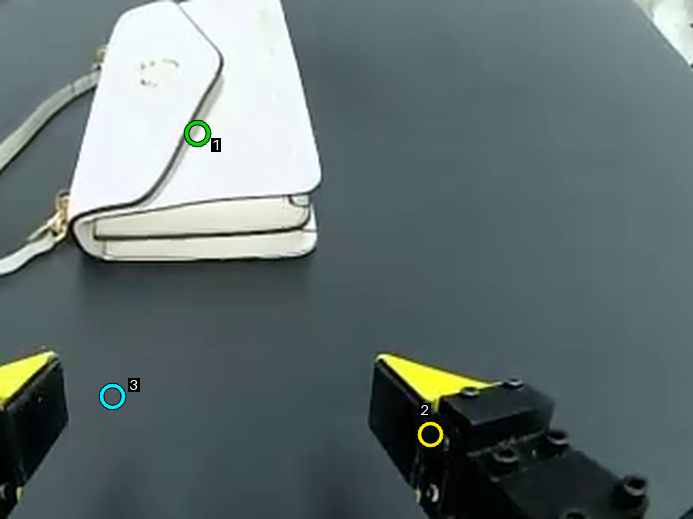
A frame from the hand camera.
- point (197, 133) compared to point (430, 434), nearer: Point (430, 434).
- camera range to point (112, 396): 20.8 cm.
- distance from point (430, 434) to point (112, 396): 18.5 cm.
